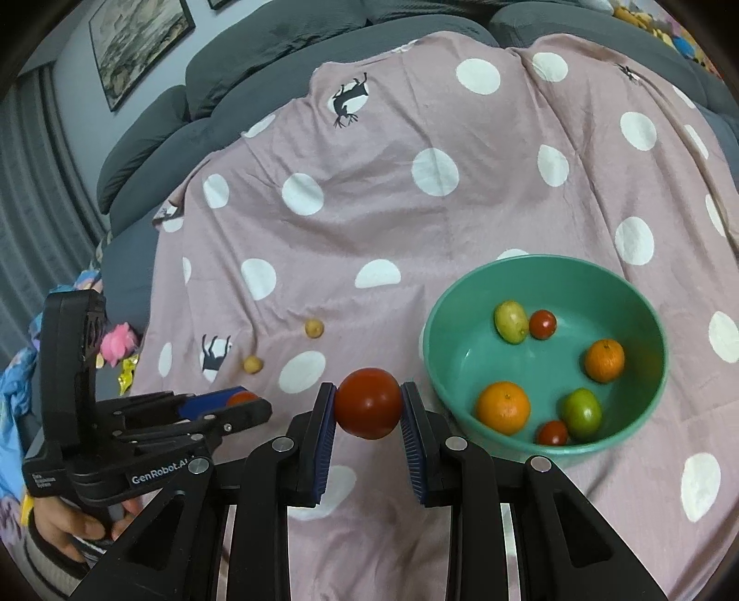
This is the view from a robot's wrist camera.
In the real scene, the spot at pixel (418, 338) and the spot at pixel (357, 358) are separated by 8.5 centimetres, point to point.
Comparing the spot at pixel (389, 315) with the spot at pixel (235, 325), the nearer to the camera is the spot at pixel (389, 315).
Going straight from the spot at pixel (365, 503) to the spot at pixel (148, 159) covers 103.0 centimetres.
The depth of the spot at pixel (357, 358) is 33.9 centimetres.
